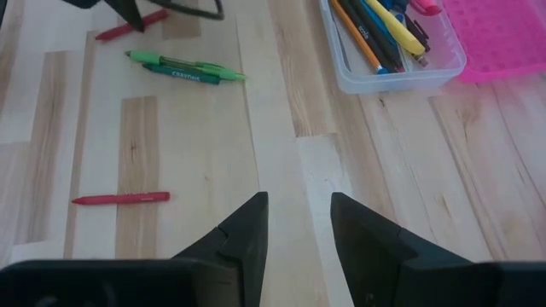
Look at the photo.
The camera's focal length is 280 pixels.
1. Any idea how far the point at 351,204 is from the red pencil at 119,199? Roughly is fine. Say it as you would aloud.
twenty-four centimetres
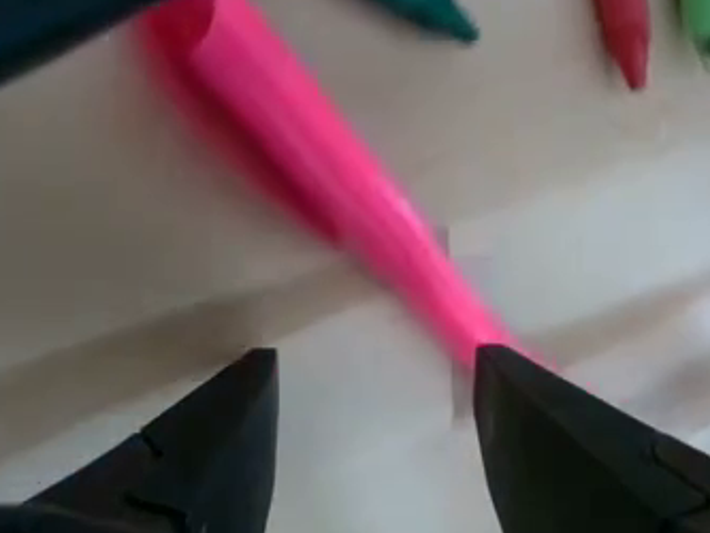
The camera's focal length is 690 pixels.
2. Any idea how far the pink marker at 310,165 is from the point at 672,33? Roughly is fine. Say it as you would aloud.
nine centimetres
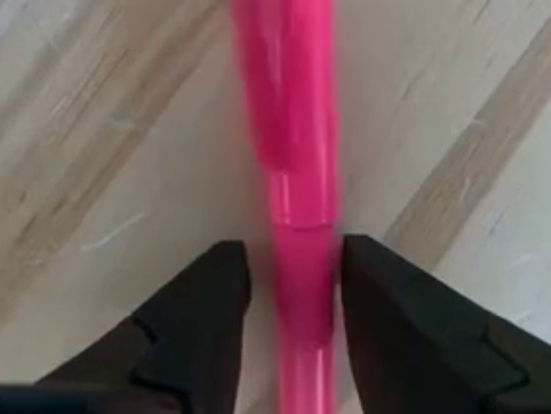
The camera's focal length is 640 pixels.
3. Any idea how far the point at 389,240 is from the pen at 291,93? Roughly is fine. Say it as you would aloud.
three centimetres
